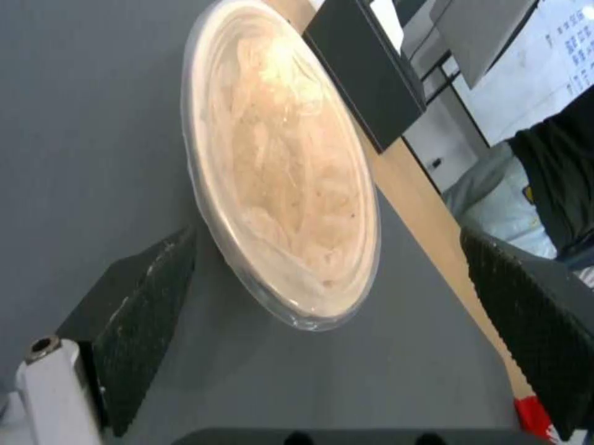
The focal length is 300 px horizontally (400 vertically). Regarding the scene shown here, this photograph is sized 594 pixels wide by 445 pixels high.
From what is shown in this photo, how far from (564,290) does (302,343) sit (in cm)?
15.7

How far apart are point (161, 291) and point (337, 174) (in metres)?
0.174

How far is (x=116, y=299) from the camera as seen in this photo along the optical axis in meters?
0.076

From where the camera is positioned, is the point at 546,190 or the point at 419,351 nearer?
the point at 419,351

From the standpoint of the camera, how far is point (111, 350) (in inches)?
2.77

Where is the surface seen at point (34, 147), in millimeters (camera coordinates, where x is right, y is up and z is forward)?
(-123, 27, 139)

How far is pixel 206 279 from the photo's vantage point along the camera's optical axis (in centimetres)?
17.8

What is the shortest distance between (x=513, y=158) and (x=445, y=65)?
4.562ft

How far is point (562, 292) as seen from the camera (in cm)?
7.6

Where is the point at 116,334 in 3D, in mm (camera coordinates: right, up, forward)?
(-44, -20, 72)

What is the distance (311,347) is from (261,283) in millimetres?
109

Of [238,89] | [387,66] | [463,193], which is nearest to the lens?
[238,89]

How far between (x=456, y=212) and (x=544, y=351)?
4.084ft

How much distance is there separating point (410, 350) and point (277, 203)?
200 millimetres

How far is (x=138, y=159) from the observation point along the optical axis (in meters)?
0.176

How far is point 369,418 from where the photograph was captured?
0.227m

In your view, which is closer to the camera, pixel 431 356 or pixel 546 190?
pixel 431 356

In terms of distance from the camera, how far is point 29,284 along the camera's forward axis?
11.8 centimetres

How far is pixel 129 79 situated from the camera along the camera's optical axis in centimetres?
19.5

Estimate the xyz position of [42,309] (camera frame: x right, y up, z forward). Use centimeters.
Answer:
(-10.2, -2.6, 11.8)

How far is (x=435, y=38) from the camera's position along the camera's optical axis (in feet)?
7.346

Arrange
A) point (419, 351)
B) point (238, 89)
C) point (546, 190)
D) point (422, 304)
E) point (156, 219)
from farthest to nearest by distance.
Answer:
point (546, 190) → point (422, 304) → point (419, 351) → point (238, 89) → point (156, 219)
